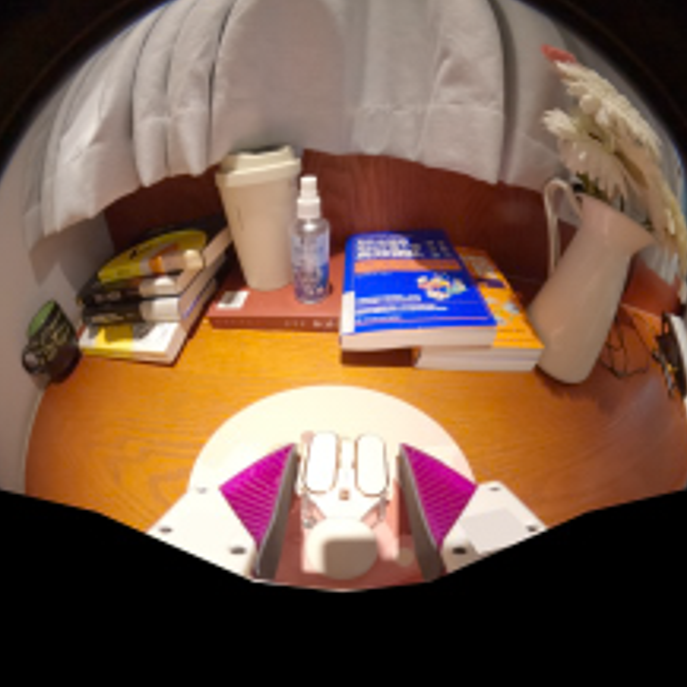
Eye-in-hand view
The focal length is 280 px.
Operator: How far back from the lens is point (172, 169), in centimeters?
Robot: 18.2 cm, roughly.
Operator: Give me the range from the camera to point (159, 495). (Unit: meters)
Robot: It's 0.174 m away.
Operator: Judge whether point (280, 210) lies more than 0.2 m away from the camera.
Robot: Yes.
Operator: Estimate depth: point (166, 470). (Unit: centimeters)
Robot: Somewhere near 19.3 cm.
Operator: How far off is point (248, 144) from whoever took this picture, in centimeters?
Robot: Around 21.7 cm.
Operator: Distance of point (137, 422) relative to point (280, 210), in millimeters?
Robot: 271 mm
